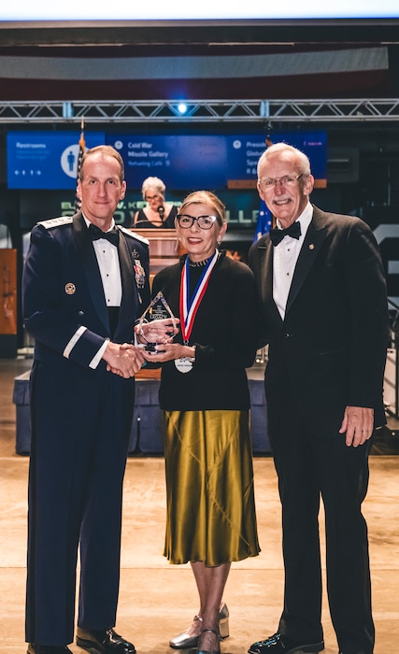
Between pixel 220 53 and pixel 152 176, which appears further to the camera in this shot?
pixel 152 176

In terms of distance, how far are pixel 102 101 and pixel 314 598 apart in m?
7.51

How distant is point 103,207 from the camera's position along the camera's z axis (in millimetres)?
2561

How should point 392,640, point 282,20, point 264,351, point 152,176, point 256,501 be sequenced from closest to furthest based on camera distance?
point 282,20
point 392,640
point 256,501
point 264,351
point 152,176

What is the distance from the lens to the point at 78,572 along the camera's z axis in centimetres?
352

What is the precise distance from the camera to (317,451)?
2.49m

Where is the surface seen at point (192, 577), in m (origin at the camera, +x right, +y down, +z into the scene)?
(-0.03, 1.14, 3.40)

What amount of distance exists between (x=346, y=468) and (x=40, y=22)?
1.71m

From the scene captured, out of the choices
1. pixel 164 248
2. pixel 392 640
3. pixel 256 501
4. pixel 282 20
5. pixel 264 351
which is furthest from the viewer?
pixel 264 351

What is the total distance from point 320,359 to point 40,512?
41.9 inches

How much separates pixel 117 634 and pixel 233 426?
0.86 metres

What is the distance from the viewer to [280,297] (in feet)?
8.39

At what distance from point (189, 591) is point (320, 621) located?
2.52 ft

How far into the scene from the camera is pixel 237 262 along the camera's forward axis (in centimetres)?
273

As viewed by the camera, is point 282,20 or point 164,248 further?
point 164,248

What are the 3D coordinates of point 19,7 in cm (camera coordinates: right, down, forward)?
(-55, -98, 230)

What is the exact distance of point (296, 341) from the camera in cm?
247

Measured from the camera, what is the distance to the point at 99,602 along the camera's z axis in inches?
103

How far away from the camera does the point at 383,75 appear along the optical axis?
8984 millimetres

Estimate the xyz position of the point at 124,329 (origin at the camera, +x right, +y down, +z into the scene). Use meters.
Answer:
(-0.26, 0.01, 2.58)

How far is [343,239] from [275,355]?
46 centimetres

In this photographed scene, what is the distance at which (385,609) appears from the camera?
306cm

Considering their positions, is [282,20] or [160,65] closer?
[282,20]
